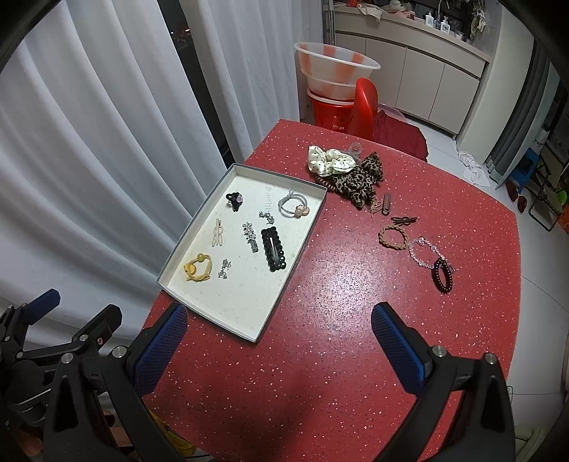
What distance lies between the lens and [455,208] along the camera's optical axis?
37.4cm

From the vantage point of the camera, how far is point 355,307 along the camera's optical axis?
1.059ft

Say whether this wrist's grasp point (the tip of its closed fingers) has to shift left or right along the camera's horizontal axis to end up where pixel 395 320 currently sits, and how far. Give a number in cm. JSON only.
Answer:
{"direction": "right", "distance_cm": 5.5}

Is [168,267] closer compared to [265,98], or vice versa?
[168,267]

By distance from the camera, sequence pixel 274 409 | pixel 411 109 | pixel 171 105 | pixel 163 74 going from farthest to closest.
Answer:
pixel 411 109 → pixel 171 105 → pixel 163 74 → pixel 274 409

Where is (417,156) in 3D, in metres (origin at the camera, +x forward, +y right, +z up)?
(0.775, 0.617, 0.382)

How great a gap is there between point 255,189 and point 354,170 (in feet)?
0.683

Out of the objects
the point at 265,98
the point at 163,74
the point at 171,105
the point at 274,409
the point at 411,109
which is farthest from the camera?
the point at 411,109

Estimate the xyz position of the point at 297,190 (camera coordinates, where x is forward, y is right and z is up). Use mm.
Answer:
(423, 38, 103)

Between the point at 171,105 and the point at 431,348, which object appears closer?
the point at 431,348

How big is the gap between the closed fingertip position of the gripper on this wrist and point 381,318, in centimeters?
6.0

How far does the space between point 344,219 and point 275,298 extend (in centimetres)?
19.1

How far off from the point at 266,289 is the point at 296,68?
1.189 m

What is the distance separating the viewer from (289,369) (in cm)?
29.4

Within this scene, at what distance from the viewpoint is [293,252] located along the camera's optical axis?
0.374 m

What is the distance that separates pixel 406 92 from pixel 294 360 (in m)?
1.796

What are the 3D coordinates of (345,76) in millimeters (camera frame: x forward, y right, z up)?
(790, 321, 796)

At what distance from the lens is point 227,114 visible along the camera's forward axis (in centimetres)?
60.3

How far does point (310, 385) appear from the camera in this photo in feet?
0.914

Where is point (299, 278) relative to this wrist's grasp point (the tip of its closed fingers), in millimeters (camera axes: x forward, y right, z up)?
(227, 34, -23)

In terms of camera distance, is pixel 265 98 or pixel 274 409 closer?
pixel 274 409

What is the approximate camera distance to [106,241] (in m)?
0.423

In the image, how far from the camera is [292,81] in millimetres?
843

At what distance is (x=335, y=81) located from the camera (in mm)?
834

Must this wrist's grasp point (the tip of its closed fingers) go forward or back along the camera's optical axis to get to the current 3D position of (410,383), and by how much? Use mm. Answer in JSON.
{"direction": "back", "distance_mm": 65}

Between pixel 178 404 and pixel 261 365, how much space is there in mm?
177

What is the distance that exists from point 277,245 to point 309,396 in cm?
25.6
